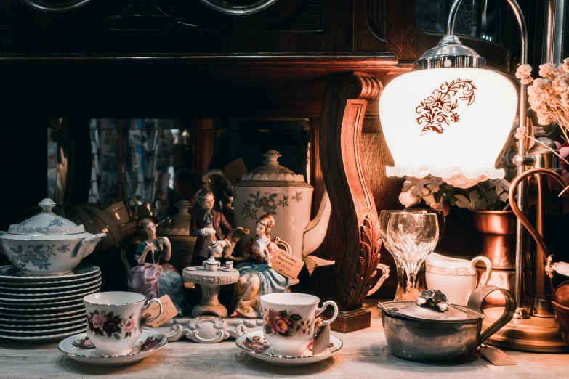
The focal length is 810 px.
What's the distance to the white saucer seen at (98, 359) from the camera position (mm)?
1030
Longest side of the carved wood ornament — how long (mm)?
345
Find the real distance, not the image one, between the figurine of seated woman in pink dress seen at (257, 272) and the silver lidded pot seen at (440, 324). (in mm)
304
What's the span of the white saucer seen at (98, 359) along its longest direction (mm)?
137
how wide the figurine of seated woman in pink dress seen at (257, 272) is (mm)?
104
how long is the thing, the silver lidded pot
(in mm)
172
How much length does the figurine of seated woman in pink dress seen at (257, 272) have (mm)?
161
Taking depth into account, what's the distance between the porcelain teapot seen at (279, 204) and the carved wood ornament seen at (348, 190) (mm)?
165
